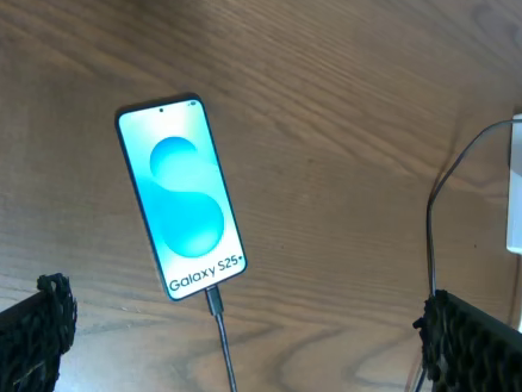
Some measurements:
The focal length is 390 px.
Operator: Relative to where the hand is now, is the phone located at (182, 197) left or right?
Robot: Left
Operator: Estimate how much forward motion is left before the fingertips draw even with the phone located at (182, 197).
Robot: About 206 mm
